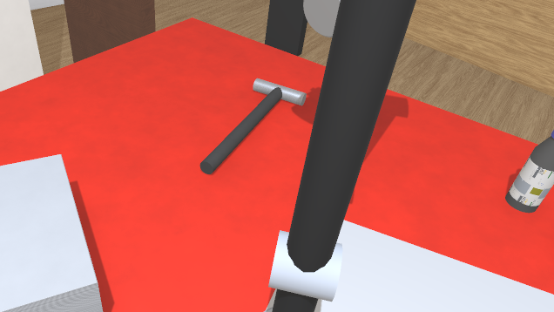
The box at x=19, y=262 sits 448 mm from the camera.
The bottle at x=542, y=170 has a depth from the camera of 720 mm.
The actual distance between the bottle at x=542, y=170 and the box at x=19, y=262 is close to 721 mm.
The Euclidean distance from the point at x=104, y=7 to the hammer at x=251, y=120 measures 1555 mm.
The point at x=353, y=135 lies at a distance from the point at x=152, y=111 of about 632 mm.
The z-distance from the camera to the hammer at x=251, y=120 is 833 mm.
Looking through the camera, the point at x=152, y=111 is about 860 mm away.
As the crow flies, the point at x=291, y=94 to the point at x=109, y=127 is 366 mm.
